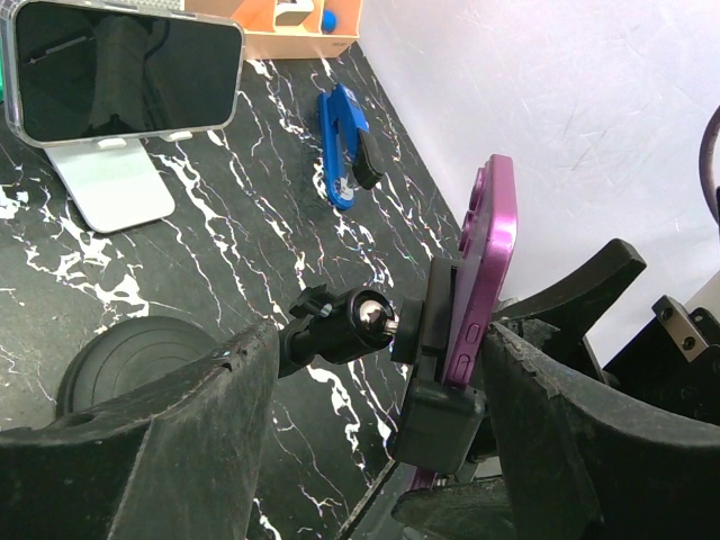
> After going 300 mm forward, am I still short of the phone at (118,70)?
no
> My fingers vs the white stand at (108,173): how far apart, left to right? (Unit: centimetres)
My estimate is 19.2 cm to the left.
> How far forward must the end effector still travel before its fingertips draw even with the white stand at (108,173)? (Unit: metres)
0.188 m more.
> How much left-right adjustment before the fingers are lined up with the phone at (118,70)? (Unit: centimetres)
I'd say 14.9 cm to the left.
